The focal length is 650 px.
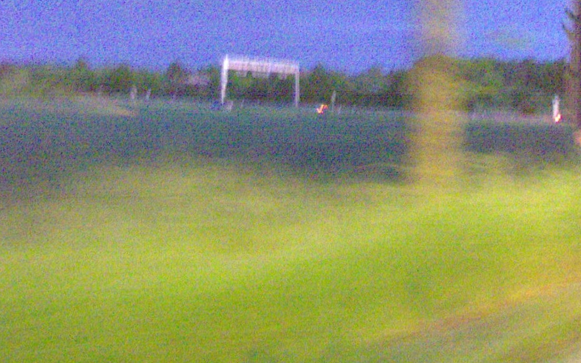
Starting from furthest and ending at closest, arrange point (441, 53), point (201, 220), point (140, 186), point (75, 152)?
point (75, 152) → point (140, 186) → point (201, 220) → point (441, 53)

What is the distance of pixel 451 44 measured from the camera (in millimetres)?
5827

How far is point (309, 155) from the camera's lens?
1338 inches

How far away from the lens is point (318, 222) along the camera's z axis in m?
16.2

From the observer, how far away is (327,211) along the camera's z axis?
1741 centimetres

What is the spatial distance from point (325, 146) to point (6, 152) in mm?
17602

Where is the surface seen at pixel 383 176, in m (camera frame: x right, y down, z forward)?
(3.52, -0.20, 24.57)

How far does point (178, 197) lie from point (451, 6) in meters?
14.4

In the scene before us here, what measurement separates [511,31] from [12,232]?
38.7 feet

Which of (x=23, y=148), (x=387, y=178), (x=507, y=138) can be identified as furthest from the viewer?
(x=507, y=138)

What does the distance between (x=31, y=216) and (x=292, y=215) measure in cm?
603

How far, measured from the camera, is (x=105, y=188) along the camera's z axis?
68.7ft

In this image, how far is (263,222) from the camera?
49.5 feet

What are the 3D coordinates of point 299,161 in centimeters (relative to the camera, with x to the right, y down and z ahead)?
(48, -95, 3090)

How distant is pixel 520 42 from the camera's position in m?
5.66

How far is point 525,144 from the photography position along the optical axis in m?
42.6

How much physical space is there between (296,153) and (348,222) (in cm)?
1971

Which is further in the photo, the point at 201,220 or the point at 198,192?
the point at 198,192

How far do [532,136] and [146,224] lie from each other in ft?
136

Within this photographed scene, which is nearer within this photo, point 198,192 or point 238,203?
point 238,203

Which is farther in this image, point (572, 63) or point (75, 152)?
point (75, 152)

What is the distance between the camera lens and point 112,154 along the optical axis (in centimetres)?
3454

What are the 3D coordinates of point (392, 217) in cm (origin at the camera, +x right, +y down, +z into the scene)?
(272, 91, 1723)
